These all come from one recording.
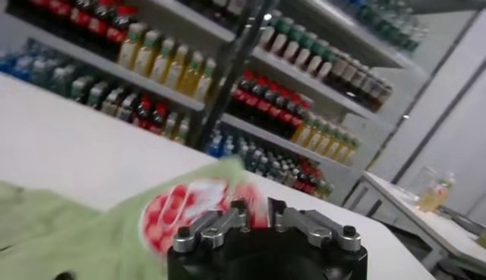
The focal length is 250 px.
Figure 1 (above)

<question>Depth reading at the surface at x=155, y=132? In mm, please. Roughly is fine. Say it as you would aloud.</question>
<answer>One thousand two hundred forty-nine millimetres</answer>
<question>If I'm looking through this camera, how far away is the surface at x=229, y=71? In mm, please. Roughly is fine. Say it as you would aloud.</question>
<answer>One thousand one hundred thirty-one millimetres</answer>
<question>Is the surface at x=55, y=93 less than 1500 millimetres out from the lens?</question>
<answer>Yep</answer>
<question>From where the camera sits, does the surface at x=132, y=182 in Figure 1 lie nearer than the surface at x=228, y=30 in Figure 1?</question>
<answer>Yep</answer>
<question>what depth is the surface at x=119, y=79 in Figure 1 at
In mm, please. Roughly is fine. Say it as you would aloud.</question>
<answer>One thousand three hundred forty-two millimetres</answer>
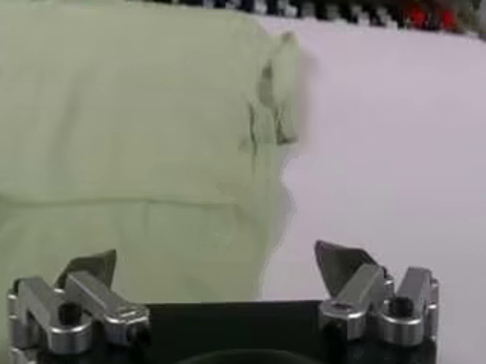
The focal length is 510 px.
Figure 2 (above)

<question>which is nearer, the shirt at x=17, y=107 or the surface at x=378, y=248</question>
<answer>The surface at x=378, y=248</answer>
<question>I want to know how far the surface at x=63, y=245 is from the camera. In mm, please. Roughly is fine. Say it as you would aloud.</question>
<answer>Two hundred seventy-four millimetres</answer>
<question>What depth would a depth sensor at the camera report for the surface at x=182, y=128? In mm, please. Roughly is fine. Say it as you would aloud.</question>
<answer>Three hundred eighty-nine millimetres</answer>
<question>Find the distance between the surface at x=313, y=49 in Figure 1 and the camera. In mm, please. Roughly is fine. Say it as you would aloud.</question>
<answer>One thousand three hundred four millimetres</answer>
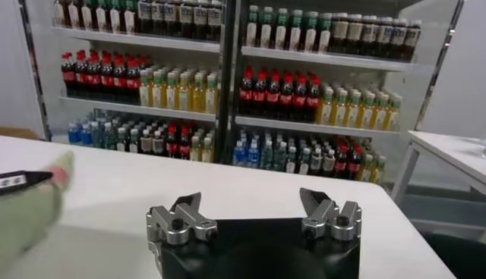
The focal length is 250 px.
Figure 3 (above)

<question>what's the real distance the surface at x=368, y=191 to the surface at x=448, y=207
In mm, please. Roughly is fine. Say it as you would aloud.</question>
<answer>Two thousand one hundred fifty-eight millimetres</answer>
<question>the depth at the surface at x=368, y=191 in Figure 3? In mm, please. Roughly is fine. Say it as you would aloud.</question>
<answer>Six hundred twenty-one millimetres</answer>
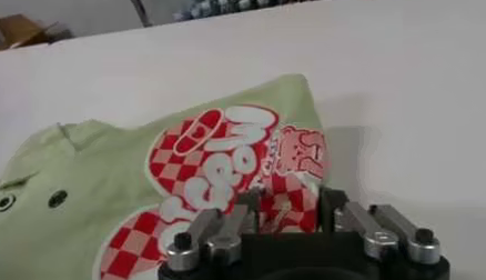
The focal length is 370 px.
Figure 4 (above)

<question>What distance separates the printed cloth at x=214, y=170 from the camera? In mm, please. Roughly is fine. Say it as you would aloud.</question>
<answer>Two hundred forty-eight millimetres</answer>
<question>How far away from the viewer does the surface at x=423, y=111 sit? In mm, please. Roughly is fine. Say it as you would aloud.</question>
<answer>Two hundred sixty-one millimetres</answer>
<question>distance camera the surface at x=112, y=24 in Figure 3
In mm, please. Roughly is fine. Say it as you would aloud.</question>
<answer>One thousand two hundred eighty-eight millimetres</answer>
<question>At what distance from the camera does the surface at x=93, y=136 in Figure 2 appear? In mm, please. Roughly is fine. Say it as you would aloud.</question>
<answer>Three hundred sixty-seven millimetres</answer>
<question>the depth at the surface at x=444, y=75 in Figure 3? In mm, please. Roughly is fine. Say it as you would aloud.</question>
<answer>One thousand seven hundred seventy-four millimetres</answer>
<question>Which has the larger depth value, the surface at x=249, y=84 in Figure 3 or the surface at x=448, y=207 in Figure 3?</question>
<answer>The surface at x=448, y=207 in Figure 3</answer>
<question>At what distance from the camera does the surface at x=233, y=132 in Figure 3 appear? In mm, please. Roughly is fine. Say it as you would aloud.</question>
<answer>One thousand three hundred seventy-one millimetres</answer>
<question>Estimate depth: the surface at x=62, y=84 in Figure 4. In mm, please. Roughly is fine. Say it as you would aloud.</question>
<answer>Five hundred forty-five millimetres</answer>
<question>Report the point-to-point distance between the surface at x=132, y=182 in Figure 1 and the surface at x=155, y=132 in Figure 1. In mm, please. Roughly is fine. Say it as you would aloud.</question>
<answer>Nine hundred thirty-three millimetres</answer>
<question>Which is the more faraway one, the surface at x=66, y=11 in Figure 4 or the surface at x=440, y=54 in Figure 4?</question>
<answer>The surface at x=66, y=11 in Figure 4</answer>
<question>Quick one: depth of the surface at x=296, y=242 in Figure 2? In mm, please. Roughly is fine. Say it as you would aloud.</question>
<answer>Three hundred two millimetres</answer>
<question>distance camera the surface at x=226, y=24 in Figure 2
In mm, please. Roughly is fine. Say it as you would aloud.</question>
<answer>Five hundred ninety millimetres</answer>
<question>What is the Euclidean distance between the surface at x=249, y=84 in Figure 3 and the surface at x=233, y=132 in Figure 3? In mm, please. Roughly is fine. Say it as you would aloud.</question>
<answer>Two hundred sixty-nine millimetres</answer>
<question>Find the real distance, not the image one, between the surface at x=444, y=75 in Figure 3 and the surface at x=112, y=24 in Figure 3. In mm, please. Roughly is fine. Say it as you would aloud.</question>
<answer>Two thousand one hundred sixty-one millimetres</answer>
